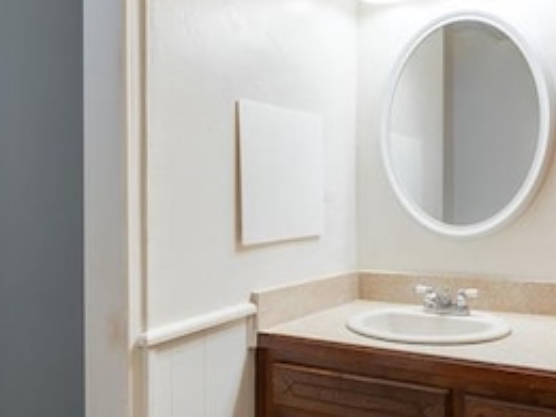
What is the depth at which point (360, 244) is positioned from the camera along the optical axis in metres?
2.21

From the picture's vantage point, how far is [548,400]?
1.28 metres

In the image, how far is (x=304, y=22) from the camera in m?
1.95

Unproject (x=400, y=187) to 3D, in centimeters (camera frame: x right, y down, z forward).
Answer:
(43, -7, 210)

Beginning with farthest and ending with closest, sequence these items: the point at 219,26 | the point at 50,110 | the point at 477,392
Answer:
the point at 50,110
the point at 219,26
the point at 477,392

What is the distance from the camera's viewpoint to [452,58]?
199cm

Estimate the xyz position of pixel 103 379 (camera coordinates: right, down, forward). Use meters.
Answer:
(-0.37, 0.38, 1.48)

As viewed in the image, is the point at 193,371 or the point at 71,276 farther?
the point at 71,276

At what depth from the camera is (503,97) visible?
6.19 feet

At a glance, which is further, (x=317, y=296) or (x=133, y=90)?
(x=317, y=296)

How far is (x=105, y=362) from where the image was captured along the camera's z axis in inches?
57.9

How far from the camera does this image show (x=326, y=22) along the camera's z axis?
205 cm

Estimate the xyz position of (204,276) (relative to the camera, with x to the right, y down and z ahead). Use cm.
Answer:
(-17, 17, 160)

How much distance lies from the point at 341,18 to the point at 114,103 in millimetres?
990

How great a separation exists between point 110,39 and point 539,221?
4.21ft

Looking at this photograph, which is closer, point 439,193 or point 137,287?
point 137,287

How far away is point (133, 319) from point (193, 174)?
366mm

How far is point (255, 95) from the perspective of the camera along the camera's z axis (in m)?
1.75

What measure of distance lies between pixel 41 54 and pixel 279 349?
3.54 feet

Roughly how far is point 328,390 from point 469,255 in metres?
0.68

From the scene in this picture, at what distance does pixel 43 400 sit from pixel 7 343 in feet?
0.72

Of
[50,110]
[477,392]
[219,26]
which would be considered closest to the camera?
[477,392]

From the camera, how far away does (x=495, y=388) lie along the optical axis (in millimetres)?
1351
